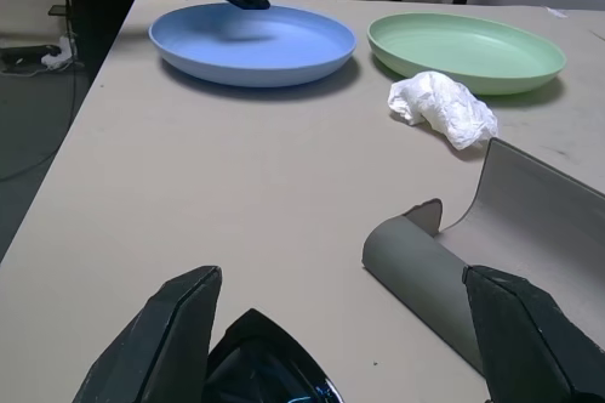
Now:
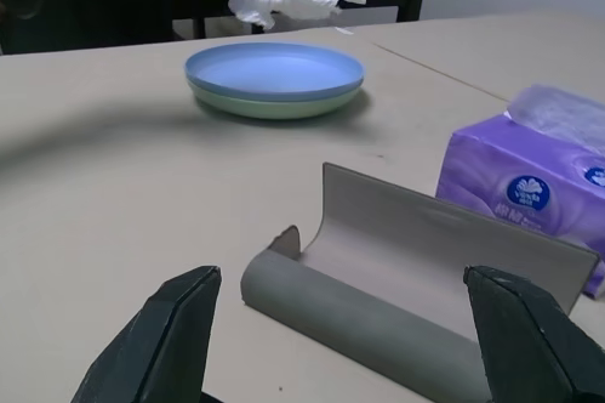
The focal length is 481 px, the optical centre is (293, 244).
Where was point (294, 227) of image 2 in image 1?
[437, 201]
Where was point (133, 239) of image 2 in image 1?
[272, 179]
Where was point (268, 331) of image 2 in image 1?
[381, 303]
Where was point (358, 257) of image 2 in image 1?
[504, 253]
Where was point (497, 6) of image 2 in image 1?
out of view
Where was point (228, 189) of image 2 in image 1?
[379, 153]
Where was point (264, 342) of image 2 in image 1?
[374, 313]
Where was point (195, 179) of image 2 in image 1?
[348, 135]
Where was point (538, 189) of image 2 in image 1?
out of view
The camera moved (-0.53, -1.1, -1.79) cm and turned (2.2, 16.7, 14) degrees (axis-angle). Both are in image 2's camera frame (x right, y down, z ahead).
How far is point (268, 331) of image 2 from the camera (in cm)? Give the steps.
Same point in image 1: (381, 303)
Lens distortion: small
Corrected for the turn = (381, 303) rotated by (-2.2, -16.7, -14) degrees = (255, 315)
Parallax in y = 315 - 331 = -16 px
Pixels from centre = 315 - 244 = 71 px
Depth = (focal length * move down - pixels from centre * move ahead) / parallax = (481 * (-1.1) - 71 * (-1.79)) / (-16) = (-529.1 - (-127.09)) / (-16) = -402.01 / (-16) = 25.1 cm
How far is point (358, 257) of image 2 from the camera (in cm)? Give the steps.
Same point in image 1: (504, 253)
Lens distortion: small
Corrected for the turn = (504, 253) rotated by (-2.2, -16.7, -14) degrees = (352, 239)
Parallax in y = 239 - 257 = -18 px
Pixels from centre = 239 - 244 = -5 px
Depth = (focal length * move down - pixels from centre * move ahead) / parallax = (481 * (-1.1) - (-5) * (-1.79)) / (-18) = (-529.1 - 8.95) / (-18) = -538.05 / (-18) = 29.9 cm
